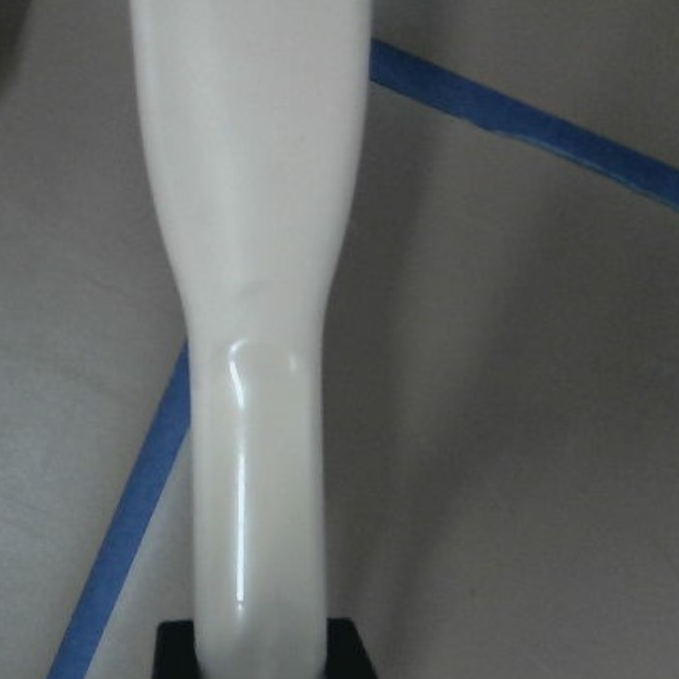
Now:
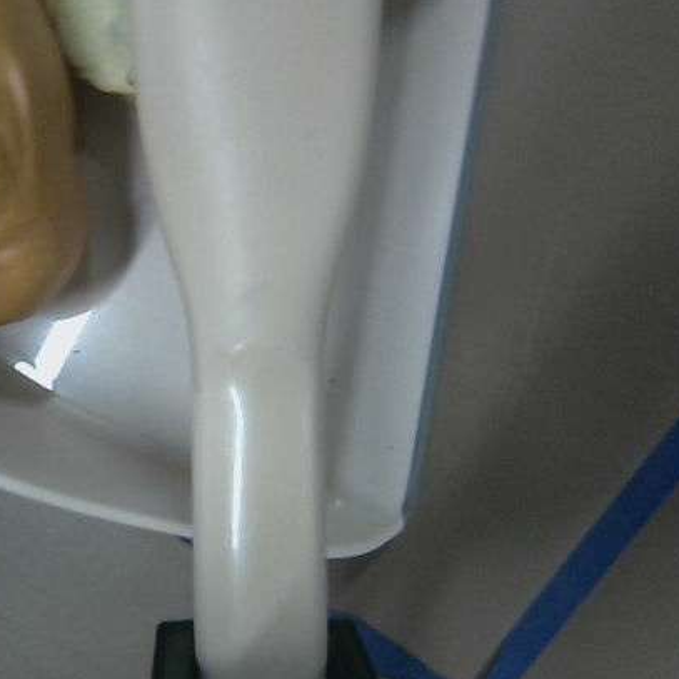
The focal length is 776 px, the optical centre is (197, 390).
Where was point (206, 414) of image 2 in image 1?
moved
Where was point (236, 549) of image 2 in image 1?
moved
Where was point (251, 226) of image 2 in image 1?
moved
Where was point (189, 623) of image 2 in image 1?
on the gripper
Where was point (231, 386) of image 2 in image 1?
moved
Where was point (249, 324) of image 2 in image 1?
moved
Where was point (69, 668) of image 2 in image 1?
out of view
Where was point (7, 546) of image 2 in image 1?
out of view
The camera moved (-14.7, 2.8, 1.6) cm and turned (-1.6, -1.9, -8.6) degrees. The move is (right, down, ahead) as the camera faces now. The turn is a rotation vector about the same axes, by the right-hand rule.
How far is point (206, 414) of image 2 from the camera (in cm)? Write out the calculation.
Match in image 1: it moved, so can't triangulate
Depth ≈ 13.7 cm
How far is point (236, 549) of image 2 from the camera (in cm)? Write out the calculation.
Match in image 1: it moved, so can't triangulate
Depth ≈ 13.3 cm
